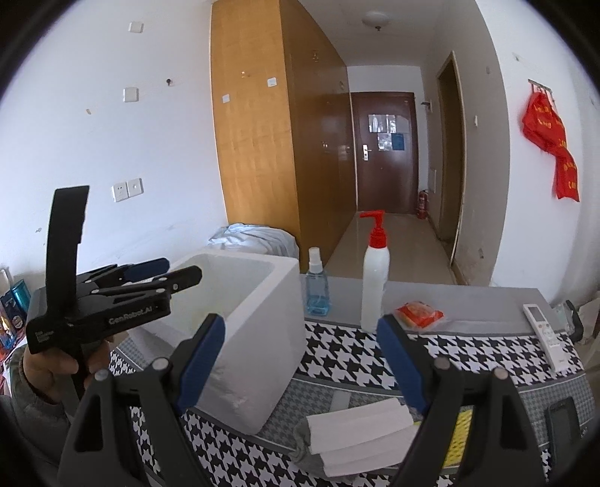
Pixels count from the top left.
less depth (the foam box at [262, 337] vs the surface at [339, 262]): The foam box at [262, 337]
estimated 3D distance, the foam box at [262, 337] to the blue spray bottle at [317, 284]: 19.4 centimeters
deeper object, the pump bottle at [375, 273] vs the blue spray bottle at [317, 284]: The blue spray bottle
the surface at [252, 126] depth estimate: 123.8 centimeters
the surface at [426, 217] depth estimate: 305.0 centimeters
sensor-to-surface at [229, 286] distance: 31.1 centimeters
